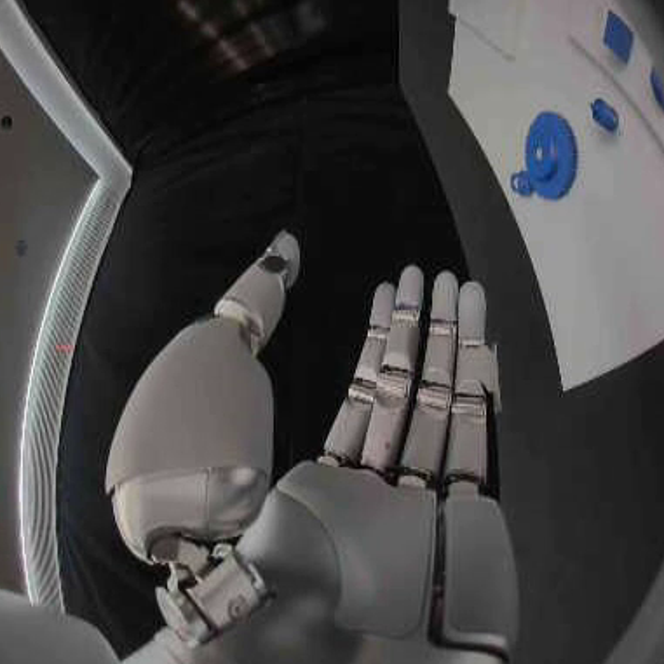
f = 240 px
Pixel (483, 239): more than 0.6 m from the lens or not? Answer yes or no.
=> No.
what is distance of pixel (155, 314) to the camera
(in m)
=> About 0.851 m.
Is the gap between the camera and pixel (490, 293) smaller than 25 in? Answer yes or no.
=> Yes.
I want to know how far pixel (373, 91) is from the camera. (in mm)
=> About 970 mm.
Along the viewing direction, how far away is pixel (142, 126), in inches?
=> About 39.0 in.
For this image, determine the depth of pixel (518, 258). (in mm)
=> About 215 mm.
